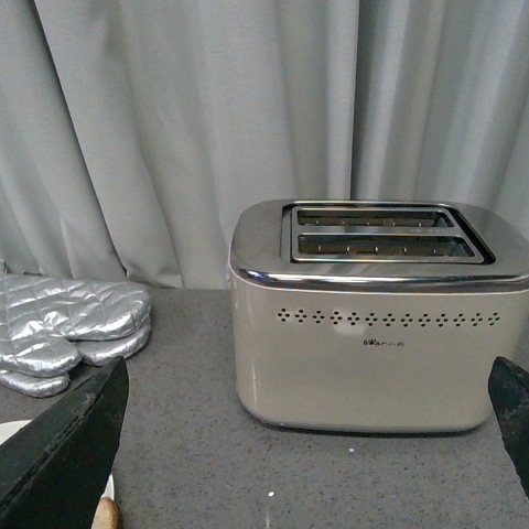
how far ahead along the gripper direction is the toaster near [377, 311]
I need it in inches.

Around 7.5 in.

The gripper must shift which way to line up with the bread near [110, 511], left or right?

Left.

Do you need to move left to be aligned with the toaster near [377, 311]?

Nope.

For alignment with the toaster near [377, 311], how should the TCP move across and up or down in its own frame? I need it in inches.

3.0 in right, 4.7 in down.

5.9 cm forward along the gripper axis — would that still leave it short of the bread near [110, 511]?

Yep.

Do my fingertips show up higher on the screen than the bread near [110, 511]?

Yep.

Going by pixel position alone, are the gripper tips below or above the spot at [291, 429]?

Above.

